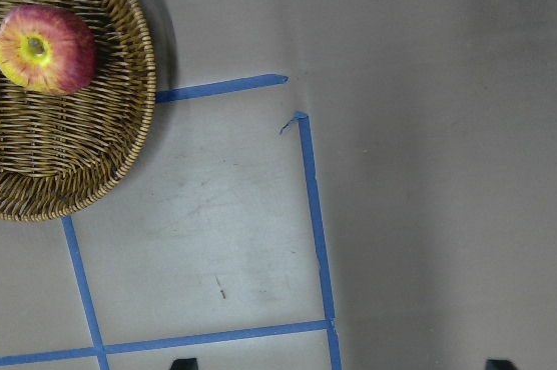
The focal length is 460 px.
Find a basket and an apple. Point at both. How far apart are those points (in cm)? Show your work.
Basket: pixel (48, 154), depth ≈ 41.8 cm
Apple: pixel (44, 45), depth ≈ 34.0 cm
Offset in the image plane ≈ 7.9 cm
Depth offset = 41.8 − 34.0 = 7.8 cm
Distance = √(offset in the image plane² + depth offset²) = √(7.9² + 7.8²) = 11.1 cm
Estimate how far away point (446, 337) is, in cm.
45.0
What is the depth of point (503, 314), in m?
0.44
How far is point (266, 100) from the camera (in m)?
0.41
